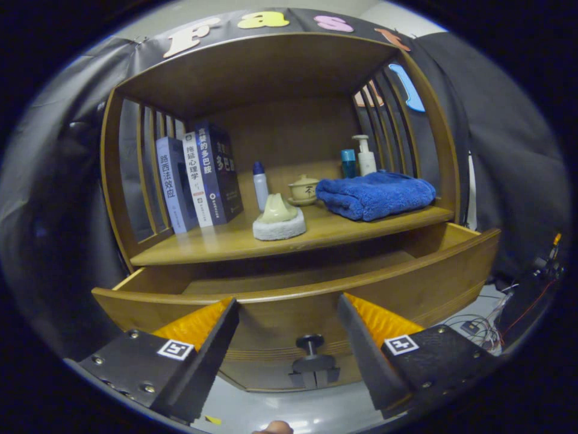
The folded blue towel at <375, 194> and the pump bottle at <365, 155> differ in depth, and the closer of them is the folded blue towel.
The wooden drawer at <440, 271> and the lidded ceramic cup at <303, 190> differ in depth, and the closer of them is the wooden drawer.
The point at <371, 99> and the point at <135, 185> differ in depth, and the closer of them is the point at <371, 99>.
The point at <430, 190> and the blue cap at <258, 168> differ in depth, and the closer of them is the point at <430, 190>.
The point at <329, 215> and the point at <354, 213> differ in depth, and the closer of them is the point at <354, 213>.
